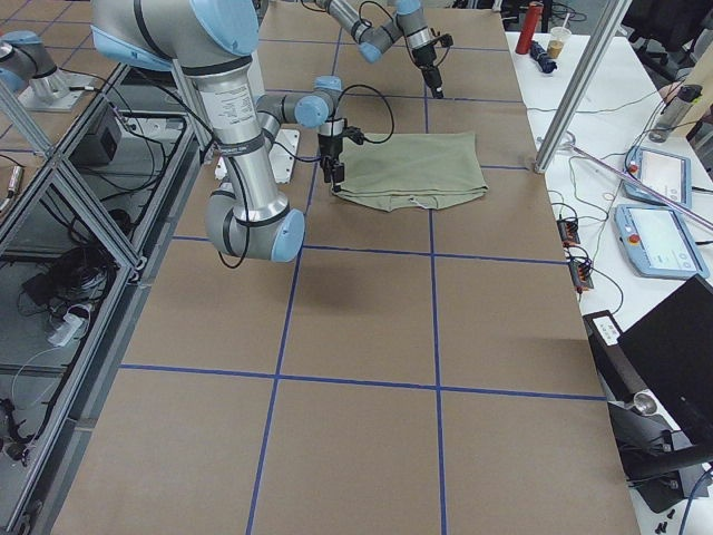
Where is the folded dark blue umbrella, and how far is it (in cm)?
(538, 54), 202.7 cm
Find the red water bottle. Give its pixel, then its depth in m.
(534, 17), 1.935 m
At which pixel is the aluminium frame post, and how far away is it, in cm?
(594, 57), 109.4 cm
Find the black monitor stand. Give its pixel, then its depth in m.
(662, 463), 0.890 m
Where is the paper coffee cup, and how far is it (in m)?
(559, 36), 2.008 m
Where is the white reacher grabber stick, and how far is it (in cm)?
(614, 169), 157.7 cm
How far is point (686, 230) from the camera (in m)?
1.39
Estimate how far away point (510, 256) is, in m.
1.24
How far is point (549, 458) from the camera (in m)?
0.92
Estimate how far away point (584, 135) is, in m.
1.72
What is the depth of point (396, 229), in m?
1.29
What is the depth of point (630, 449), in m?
0.99
